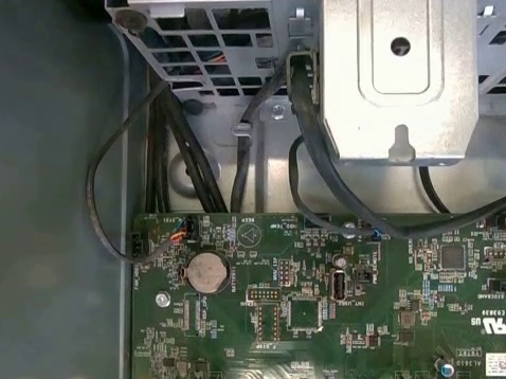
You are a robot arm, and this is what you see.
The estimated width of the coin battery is 0.02 metres.
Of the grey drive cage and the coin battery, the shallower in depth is the grey drive cage.
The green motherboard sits 0.21 metres from the camera.
